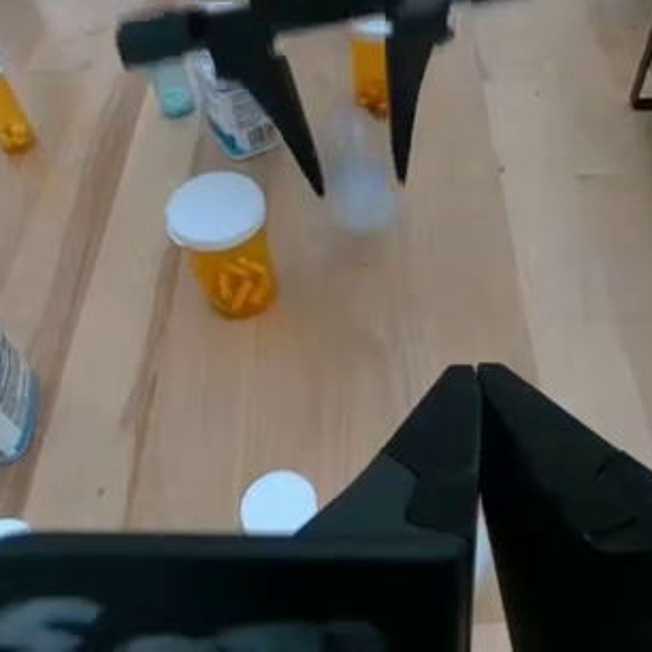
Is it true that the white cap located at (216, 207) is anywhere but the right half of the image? yes
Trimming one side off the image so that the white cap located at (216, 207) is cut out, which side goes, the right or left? left
